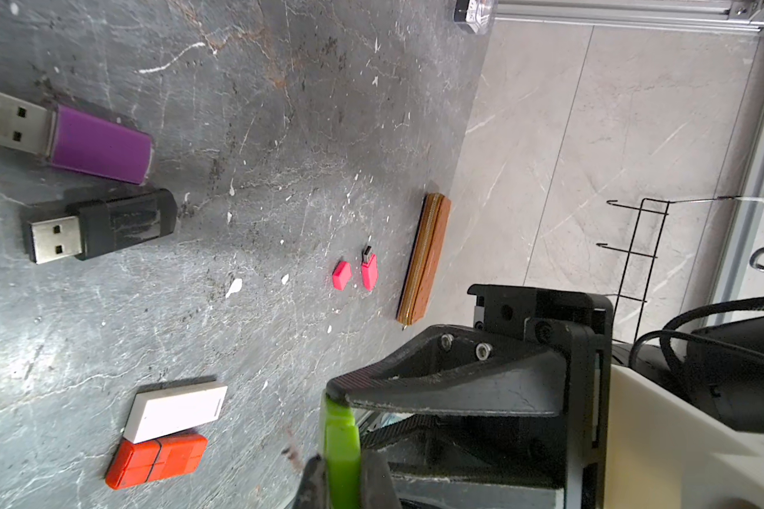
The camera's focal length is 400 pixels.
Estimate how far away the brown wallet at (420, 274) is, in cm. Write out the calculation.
Physical size ≈ 19.3 cm
Endpoints: (409, 325), (440, 193)
Size in pixels = √((440 - 409)² + (325 - 193)²) = 136 px
Depth = focal length × physical size / size in pixels = 400 × 19.3 / 136 = 56.8 cm
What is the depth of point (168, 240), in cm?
16.4
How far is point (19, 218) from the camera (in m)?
0.113
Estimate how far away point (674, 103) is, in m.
0.714
